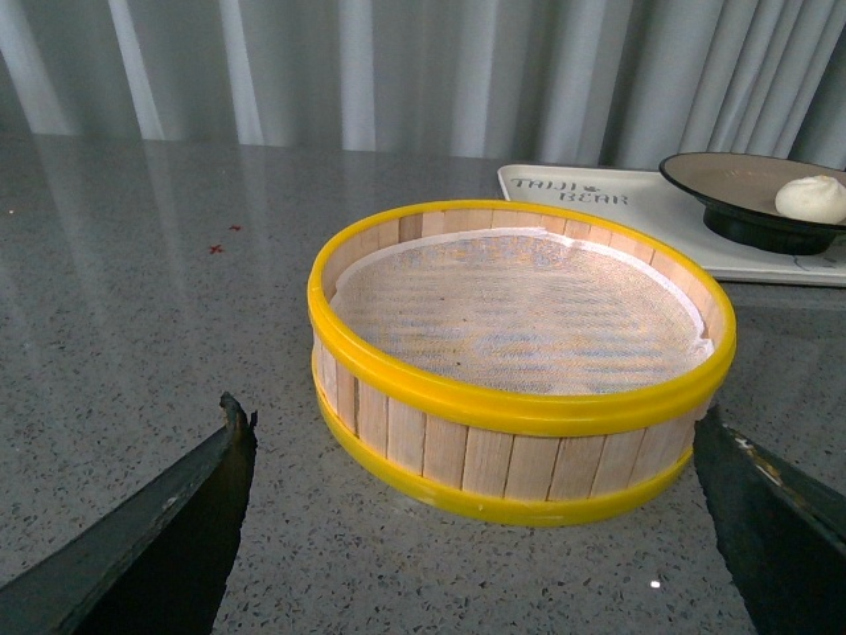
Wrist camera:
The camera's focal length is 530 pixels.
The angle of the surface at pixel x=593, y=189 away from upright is 88 degrees.
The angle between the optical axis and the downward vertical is 58 degrees.
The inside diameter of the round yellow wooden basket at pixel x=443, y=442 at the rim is 0.215 meters.
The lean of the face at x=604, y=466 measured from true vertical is 1 degree.
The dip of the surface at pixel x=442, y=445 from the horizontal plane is 89 degrees.
